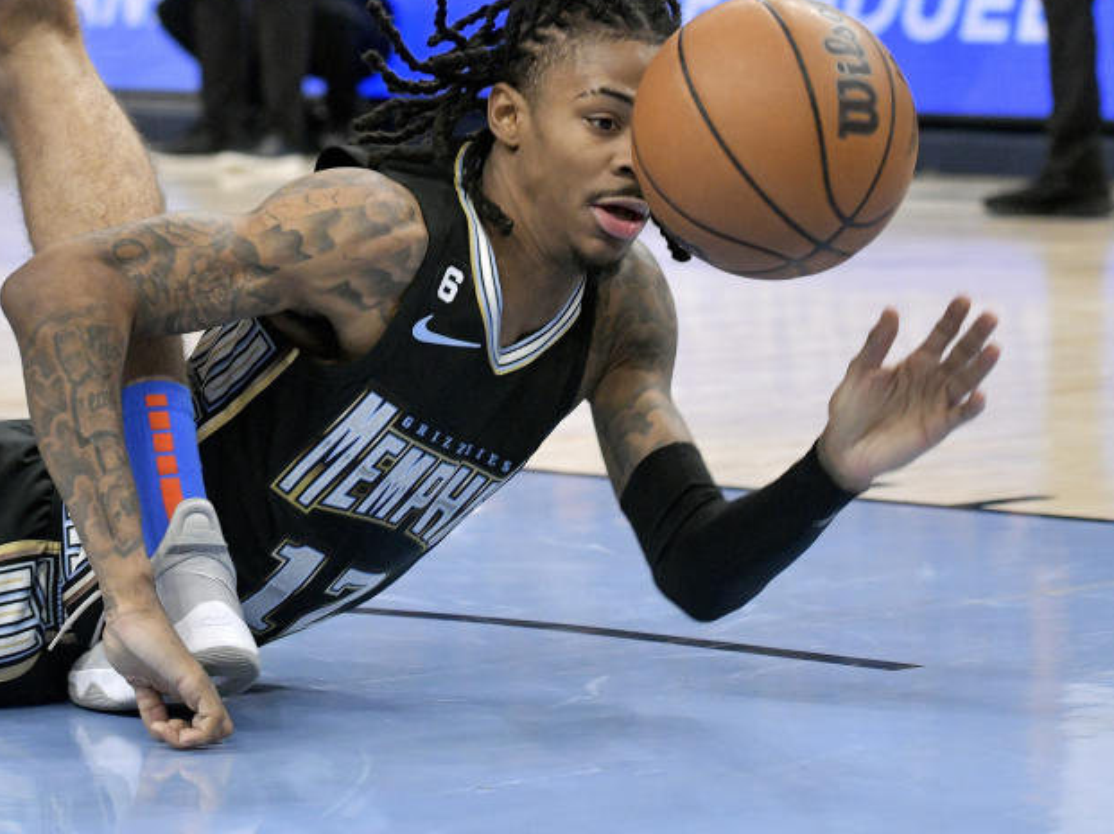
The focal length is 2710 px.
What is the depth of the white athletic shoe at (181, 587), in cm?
291.2
